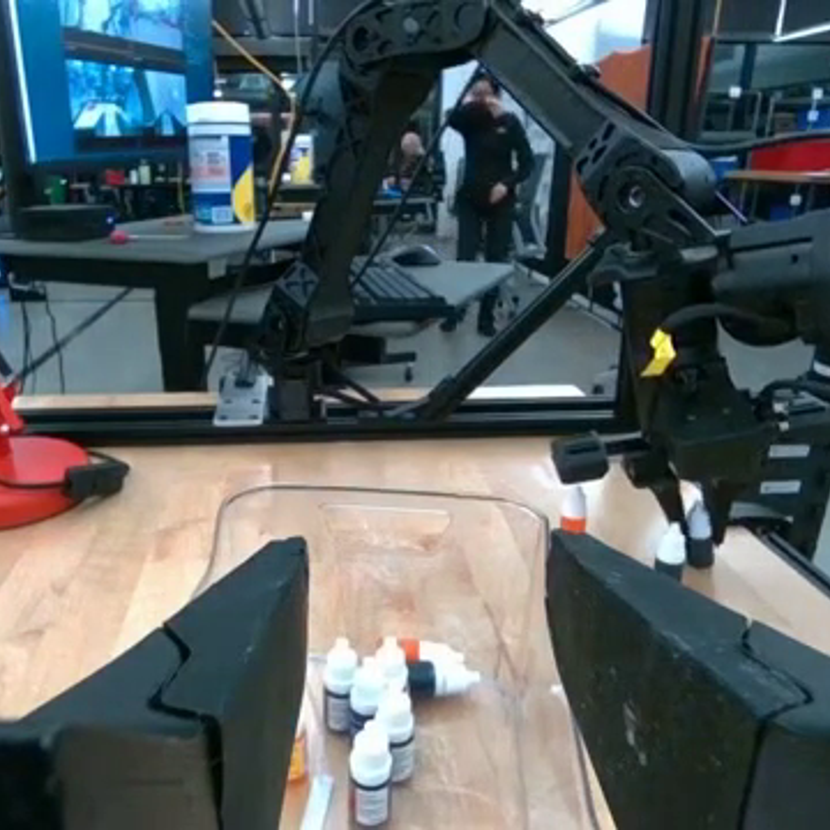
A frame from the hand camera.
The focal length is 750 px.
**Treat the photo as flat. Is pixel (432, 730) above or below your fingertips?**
In the photo, pixel (432, 730) is below the fingertips.

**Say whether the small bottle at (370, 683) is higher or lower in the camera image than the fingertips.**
In the camera image, the small bottle at (370, 683) appears lower than the fingertips.

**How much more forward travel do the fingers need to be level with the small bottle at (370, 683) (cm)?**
21.5 cm in the pointing direction.

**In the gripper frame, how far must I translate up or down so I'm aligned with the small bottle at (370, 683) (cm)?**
Shift 19.9 cm down.

